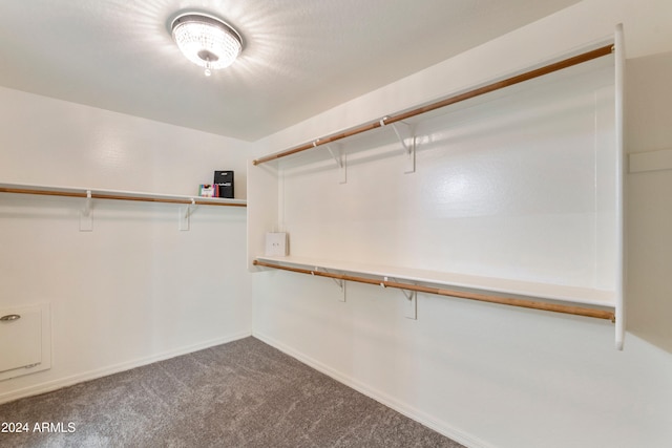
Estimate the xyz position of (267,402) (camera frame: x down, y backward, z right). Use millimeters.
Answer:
(1318, -2148, -508)

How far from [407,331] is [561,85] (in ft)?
5.35

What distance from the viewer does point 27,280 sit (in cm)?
224

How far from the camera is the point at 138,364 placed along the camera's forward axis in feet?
8.87

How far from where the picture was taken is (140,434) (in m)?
1.83

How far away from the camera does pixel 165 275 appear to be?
289cm

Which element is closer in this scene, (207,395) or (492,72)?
(492,72)

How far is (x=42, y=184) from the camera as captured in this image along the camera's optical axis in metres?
2.29

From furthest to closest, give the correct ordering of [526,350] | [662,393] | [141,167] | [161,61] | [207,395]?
[141,167]
[207,395]
[161,61]
[526,350]
[662,393]

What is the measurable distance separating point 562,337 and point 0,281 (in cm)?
365

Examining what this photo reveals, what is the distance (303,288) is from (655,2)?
9.02 ft

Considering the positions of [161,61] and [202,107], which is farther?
[202,107]

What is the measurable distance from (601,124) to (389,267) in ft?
4.38

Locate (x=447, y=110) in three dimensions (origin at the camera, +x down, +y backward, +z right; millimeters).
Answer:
(-672, -1724, 662)

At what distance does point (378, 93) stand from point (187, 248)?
2.39 meters

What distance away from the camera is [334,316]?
2516 mm

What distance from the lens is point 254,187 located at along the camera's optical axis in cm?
287

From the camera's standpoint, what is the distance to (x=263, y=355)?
9.64 feet

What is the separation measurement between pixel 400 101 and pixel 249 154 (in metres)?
2.11

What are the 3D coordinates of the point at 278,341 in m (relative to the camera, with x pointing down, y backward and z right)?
(1.26, -3.12, -0.61)

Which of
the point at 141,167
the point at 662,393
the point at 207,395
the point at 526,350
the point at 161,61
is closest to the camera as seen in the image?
the point at 662,393

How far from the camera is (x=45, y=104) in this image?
232 centimetres
